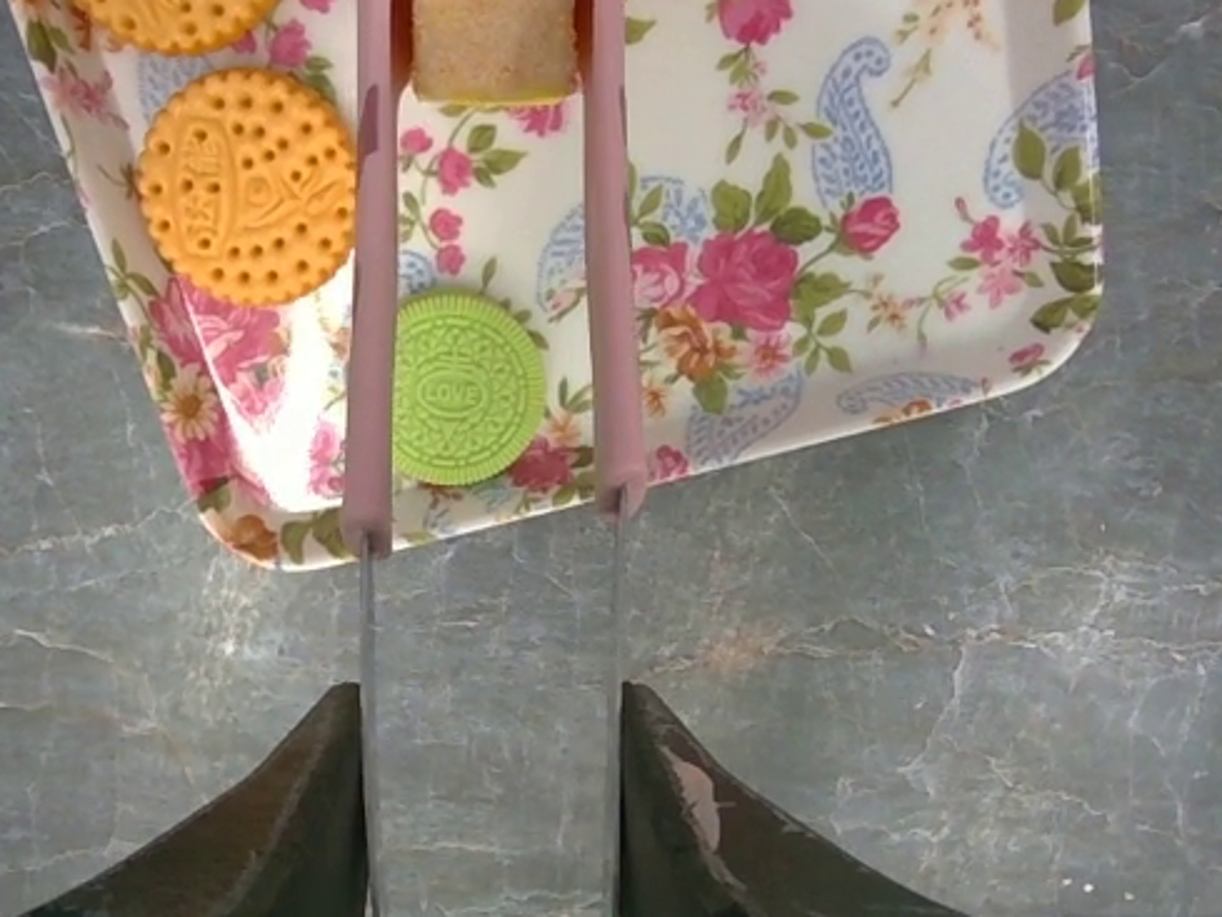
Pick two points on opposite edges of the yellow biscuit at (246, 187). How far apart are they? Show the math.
Real size ≈ 4.7 cm
Opposite edges: (246, 68), (246, 303)
Size in the image = 303 − 68 = 235 px
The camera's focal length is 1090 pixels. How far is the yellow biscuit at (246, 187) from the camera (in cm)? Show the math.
Depth = focal length × real size / size in the image = 1090 × 4.7 / 235 = 21.8 cm
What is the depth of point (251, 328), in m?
0.25
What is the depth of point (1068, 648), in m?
0.29
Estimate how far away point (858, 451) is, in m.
0.27
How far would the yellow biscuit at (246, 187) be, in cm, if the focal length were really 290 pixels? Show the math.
Depth = focal length × real size / size in the image = 290 × 4.7 / 235 = 5.8 cm
